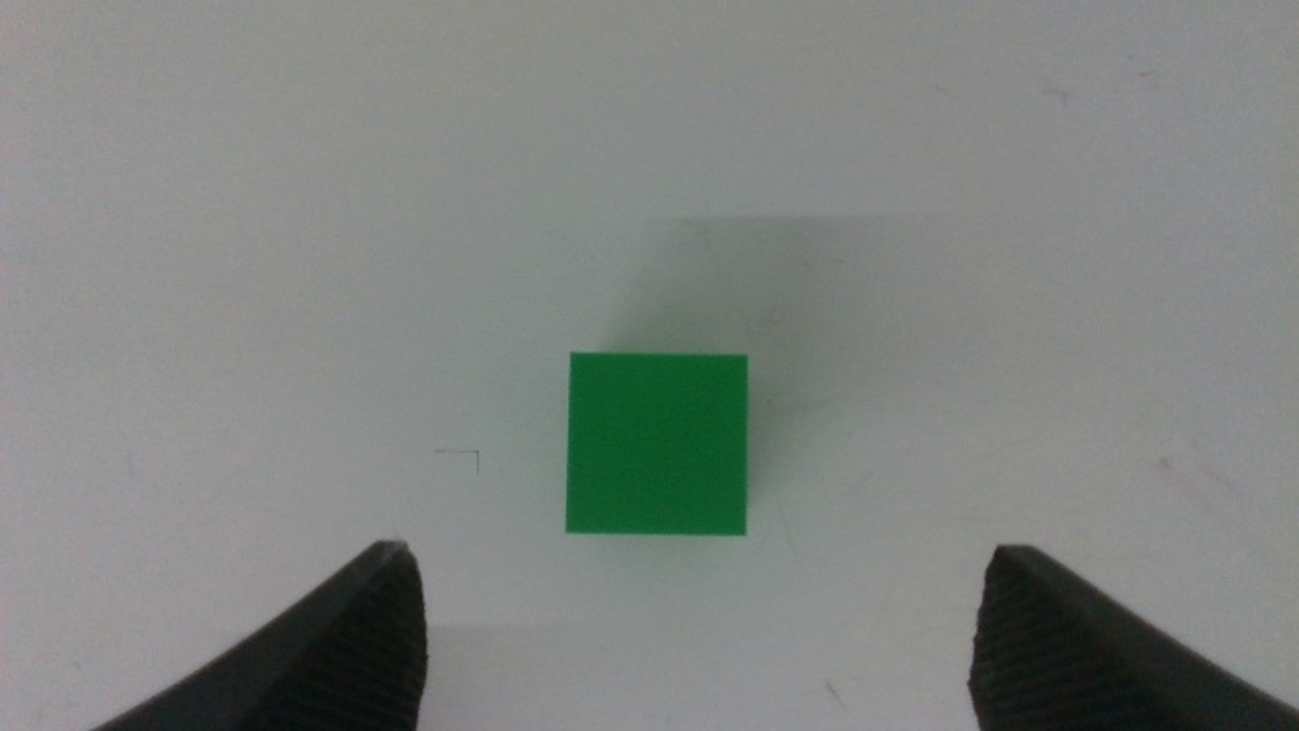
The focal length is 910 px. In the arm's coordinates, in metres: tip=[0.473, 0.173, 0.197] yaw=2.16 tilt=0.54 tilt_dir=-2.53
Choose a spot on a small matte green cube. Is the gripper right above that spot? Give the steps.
Small matte green cube: at (658, 472)
Spot straight below the gripper: (677, 574)
Offset right in the image ≈ -0.006 m
Offset up in the image ≈ 0.028 m
Image right, in the arm's axes = (cos(yaw), sin(yaw)) = (cos(2.16), sin(2.16)) = (-0.556, 0.831)
Image up, in the arm's axes = (-sin(yaw), cos(yaw)) = (-0.831, -0.556)
Move = offset right × image right + offset up × image up = -0.006 × (-0.556, 0.831) + 0.028 × (-0.831, -0.556) = (-0.020, -0.021) m
Target = tip + move = (0.473, 0.173) + (-0.020, -0.021) = (0.453, 0.152) m
Length of the move = √((-0.020)² + (-0.021)²) = 0.029 m
Lined up (within 0.02 m)? 0.029 ≥ 0.02, so no
